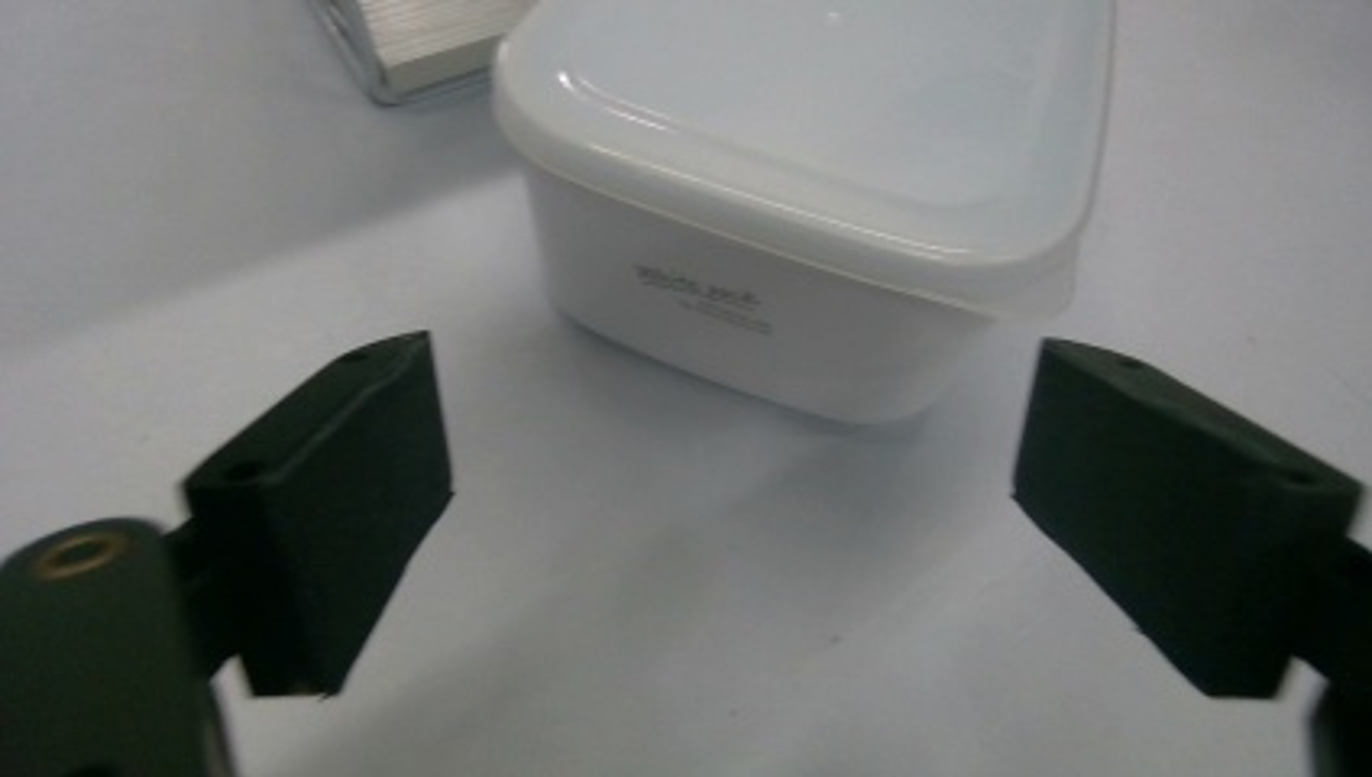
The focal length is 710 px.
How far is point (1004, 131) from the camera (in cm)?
13.2
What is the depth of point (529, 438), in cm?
15.8
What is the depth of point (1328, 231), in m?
0.214
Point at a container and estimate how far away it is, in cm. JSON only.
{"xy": [813, 166], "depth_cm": 12.0}
